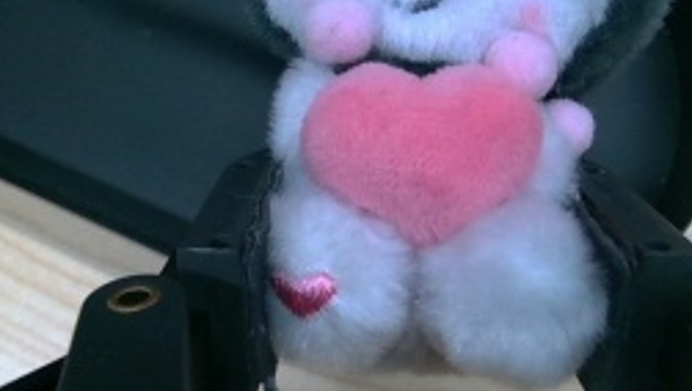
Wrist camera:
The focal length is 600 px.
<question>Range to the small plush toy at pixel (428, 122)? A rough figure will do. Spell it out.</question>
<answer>Three inches</answer>
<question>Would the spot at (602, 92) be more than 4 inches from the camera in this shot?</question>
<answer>Yes</answer>
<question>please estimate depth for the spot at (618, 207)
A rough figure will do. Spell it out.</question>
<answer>Three inches</answer>
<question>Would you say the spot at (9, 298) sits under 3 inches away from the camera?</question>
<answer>No</answer>
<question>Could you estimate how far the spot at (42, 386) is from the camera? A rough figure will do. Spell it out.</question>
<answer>Three inches</answer>
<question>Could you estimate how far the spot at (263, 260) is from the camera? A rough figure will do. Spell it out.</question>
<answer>Three inches</answer>
